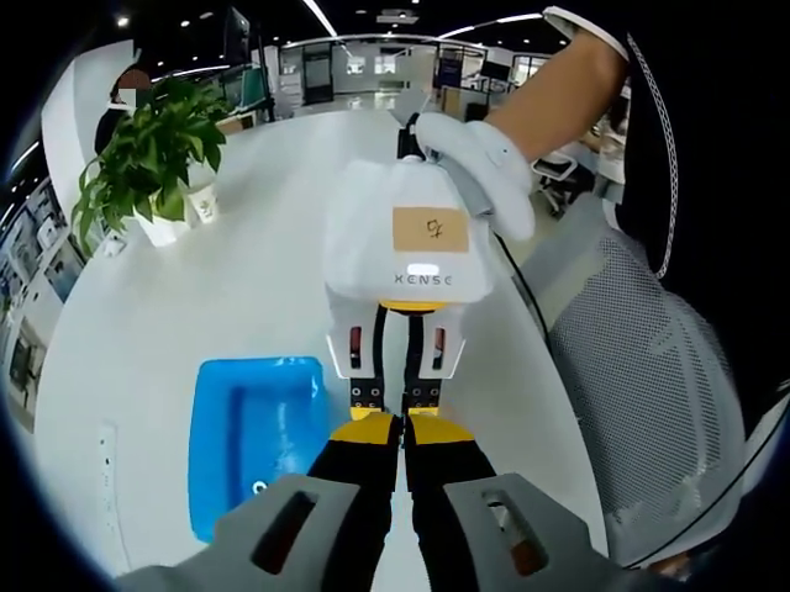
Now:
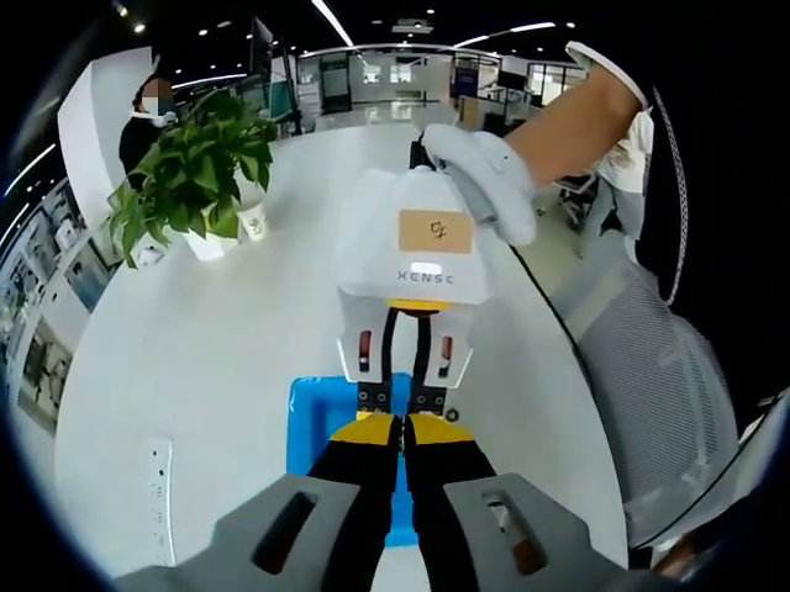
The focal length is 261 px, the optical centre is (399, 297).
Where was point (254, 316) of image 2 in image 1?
[192, 299]
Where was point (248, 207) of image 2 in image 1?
[198, 189]
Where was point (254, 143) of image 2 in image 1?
[202, 123]
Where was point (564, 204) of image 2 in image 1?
[545, 191]
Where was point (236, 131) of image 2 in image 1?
[185, 113]
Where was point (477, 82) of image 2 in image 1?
[460, 72]
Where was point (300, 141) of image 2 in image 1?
[272, 127]
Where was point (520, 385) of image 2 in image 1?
[473, 377]
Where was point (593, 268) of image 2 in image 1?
[566, 238]
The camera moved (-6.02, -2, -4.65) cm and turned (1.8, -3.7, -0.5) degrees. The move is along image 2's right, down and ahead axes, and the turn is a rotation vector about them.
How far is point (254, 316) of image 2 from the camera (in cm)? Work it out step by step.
In image 1: (192, 299)
Lens distortion: too large to triangulate
Depth ~ 36.1 cm
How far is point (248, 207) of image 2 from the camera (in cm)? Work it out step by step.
In image 1: (198, 189)
Lens distortion: too large to triangulate
Depth ~ 44.5 cm
